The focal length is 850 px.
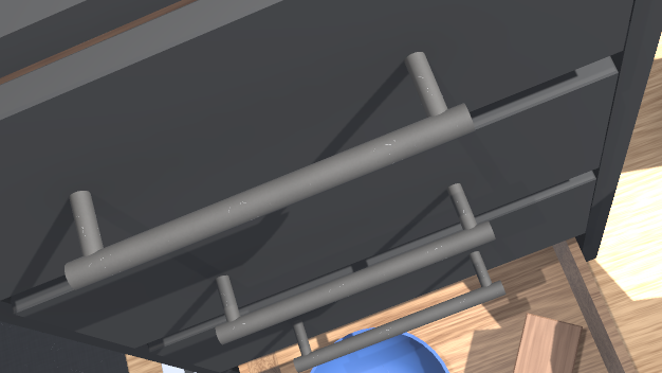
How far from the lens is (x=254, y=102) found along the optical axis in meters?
0.306

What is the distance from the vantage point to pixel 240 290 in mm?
508

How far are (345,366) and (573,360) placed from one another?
21.7 centimetres

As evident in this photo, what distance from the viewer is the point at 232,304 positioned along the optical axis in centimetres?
46.5

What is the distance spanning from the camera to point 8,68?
0.263m

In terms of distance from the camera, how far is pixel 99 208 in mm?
344

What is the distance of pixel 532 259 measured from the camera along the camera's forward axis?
0.819 metres

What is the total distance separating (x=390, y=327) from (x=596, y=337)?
0.252 m

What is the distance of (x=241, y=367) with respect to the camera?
74.0cm

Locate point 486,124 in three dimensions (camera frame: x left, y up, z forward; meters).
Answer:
(-0.073, 0.029, 0.395)

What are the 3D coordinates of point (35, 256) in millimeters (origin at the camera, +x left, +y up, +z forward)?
(127, -30, 368)

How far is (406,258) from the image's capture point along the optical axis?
0.449 meters
